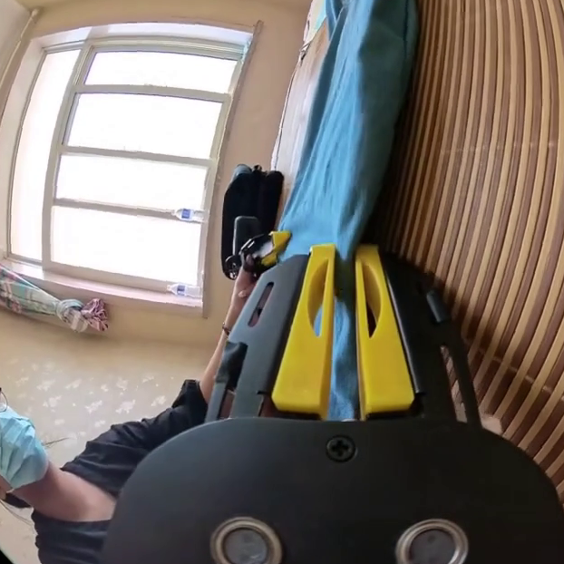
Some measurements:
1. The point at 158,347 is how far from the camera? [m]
Around 1.673 m.
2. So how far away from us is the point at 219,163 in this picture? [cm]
I'd say 143.4 cm.
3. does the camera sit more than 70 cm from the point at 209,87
yes
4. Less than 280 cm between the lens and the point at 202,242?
yes
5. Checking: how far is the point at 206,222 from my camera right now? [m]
Around 1.571 m.
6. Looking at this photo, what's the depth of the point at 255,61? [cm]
Estimated at 122.5 cm.
